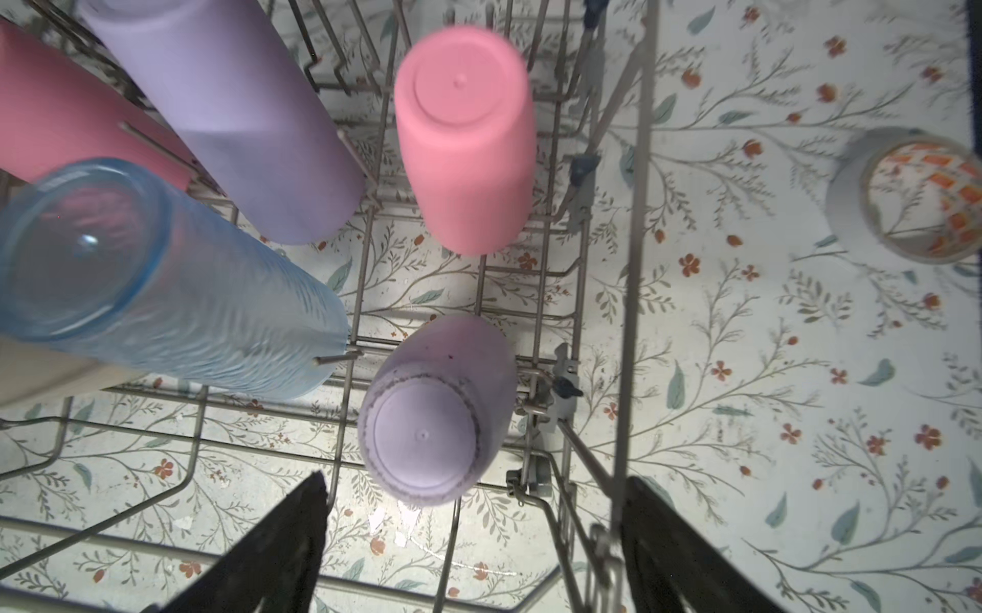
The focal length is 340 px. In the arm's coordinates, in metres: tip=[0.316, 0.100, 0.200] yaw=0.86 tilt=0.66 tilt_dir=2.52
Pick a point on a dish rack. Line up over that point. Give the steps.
Dish rack: pixel (533, 488)
Where the gripper would land: (476, 461)
Error right in the image ≈ 0.032 m
Error up in the image ≈ -0.041 m
Image right, in the arm's axes = (cos(yaw), sin(yaw)) = (cos(0.86), sin(0.86)) = (0.652, 0.758)
Image up, in the arm's axes = (-sin(yaw), cos(yaw)) = (-0.758, 0.652)
Move = error right × image right + error up × image up = 0.032 × (0.652, 0.758) + (-0.041) × (-0.758, 0.652) = (0.052, -0.002) m
Target = tip + move = (0.316, 0.100) + (0.052, -0.002) = (0.368, 0.098) m
Length of the move = √(0.052² + (-0.002)²) = 0.052 m
Already lined up (within 0.02 m)? 0.052 ≥ 0.02, so no
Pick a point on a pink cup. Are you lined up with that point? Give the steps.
Pink cup: pixel (465, 111)
Where the gripper would land: (476, 461)
Error right in the image ≈ -0.002 m
Error up in the image ≈ 0.131 m
Image right, in the arm's axes = (cos(yaw), sin(yaw)) = (cos(0.86), sin(0.86)) = (0.652, 0.758)
Image up, in the arm's axes = (-sin(yaw), cos(yaw)) = (-0.758, 0.652)
Move = error right × image right + error up × image up = -0.002 × (0.652, 0.758) + 0.131 × (-0.758, 0.652) = (-0.101, 0.084) m
Target = tip + move = (0.316, 0.100) + (-0.101, 0.084) = (0.215, 0.184) m
Length of the move = √((-0.101)² + 0.084²) = 0.131 m
Lined up (within 0.02 m)? 0.131 ≥ 0.02, so no
